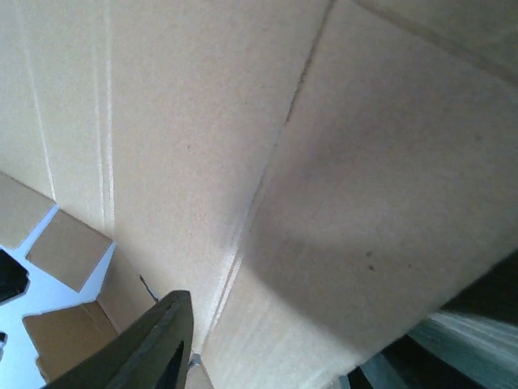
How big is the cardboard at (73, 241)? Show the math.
Actual size ≈ 3.7 cm
Edge pixels: (51, 275), (85, 224)
Apparent size = √((85 - 51)² + (275 - 224)²) = 61 px
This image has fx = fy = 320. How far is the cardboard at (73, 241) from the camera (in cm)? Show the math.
Depth = focal length · actual size / apparent size = 320 · 3.7 / 61 = 19.4 cm
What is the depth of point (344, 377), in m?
0.08
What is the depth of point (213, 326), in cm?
13.9
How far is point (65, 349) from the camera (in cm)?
19.4
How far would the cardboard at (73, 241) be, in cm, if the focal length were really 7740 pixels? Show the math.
Depth = focal length · actual size / apparent size = 7740 · 3.7 / 61 = 469.5 cm
